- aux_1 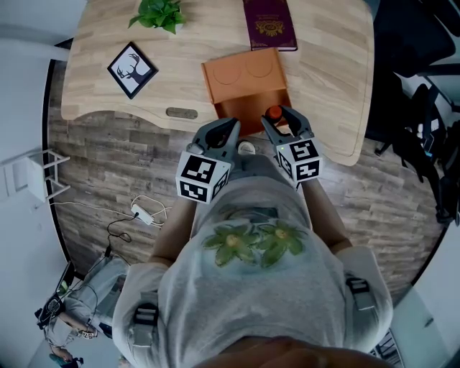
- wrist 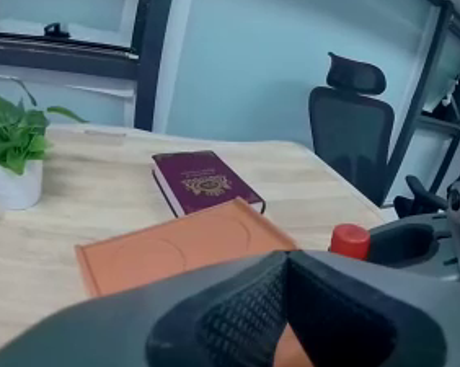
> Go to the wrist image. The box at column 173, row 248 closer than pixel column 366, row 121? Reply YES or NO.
YES
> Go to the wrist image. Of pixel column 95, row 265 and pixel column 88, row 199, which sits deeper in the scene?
pixel column 88, row 199
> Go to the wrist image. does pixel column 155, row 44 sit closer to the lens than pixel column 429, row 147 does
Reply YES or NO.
YES
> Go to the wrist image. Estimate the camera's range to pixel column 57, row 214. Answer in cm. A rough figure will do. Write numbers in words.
forty-one centimetres
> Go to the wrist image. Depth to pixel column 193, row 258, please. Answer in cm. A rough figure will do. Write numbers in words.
thirty-one centimetres
